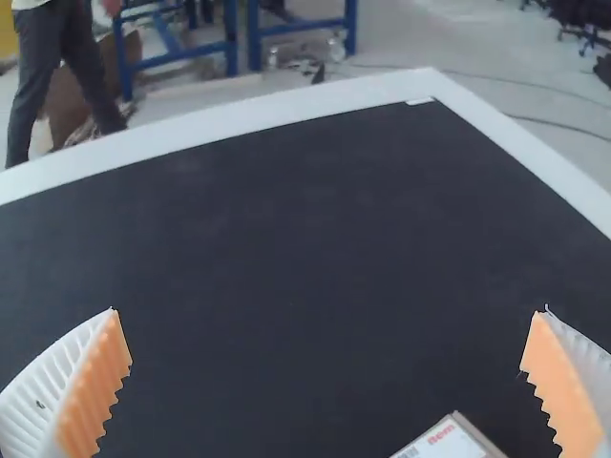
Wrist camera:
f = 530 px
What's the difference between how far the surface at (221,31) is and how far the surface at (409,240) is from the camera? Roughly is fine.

291 cm

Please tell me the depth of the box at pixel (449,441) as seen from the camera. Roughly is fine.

36 cm

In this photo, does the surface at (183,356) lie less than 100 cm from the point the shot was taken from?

yes

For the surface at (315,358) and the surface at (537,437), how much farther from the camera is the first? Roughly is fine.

9 cm

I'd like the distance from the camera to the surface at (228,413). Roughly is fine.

48 cm

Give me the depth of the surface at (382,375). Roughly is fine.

52 cm

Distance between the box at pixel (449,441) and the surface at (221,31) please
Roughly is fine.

376 cm

